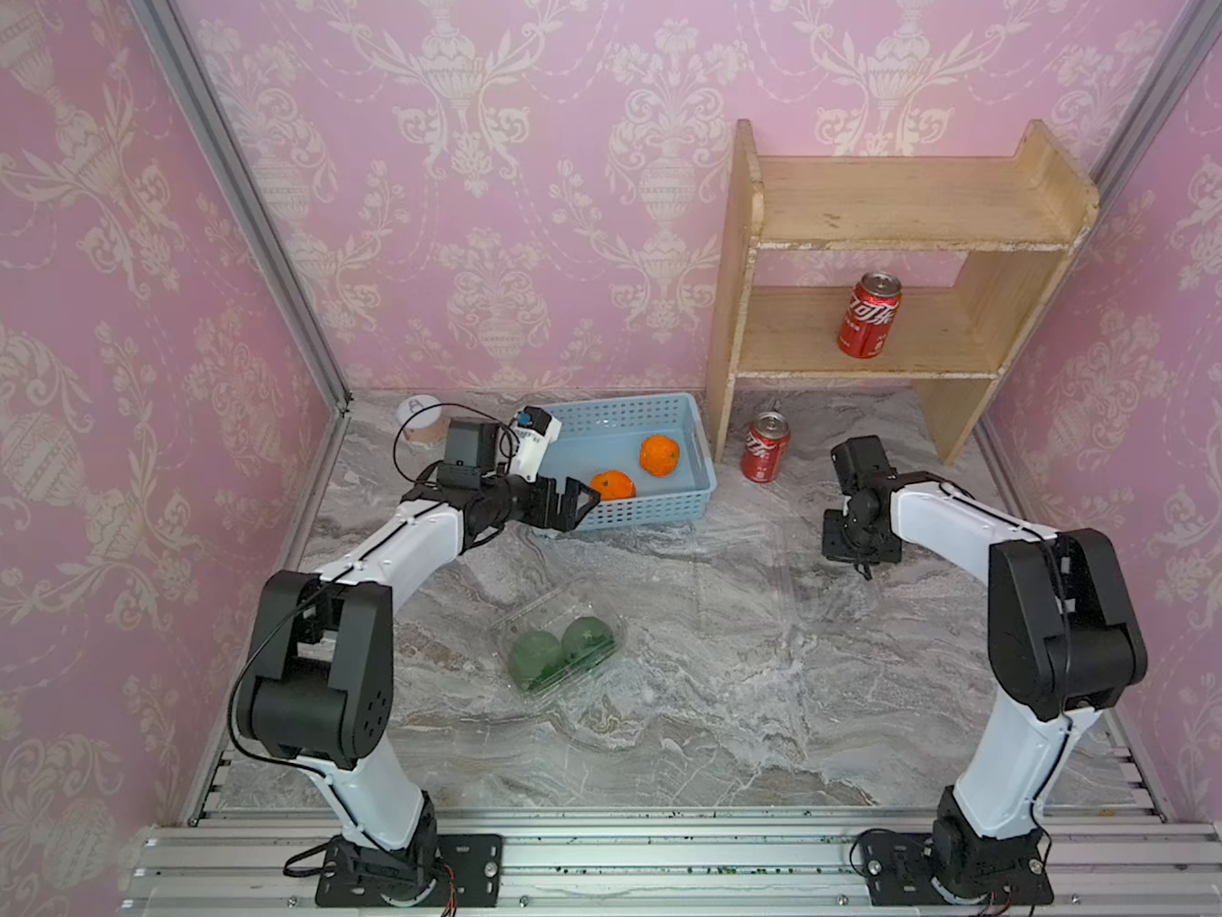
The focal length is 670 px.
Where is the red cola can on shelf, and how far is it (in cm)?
(864, 334), 95.0 cm
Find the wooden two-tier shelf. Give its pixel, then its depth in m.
(958, 343), 0.998 m
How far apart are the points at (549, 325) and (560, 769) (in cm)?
69.4
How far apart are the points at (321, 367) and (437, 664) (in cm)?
59.2
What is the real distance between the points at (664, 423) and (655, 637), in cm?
37.6
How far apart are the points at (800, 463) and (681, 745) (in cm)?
50.6
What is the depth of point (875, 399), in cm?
123.0
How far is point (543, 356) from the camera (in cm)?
120.3
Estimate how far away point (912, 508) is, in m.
0.687
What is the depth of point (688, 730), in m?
0.853
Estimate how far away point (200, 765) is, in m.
0.879
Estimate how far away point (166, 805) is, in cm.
81.5
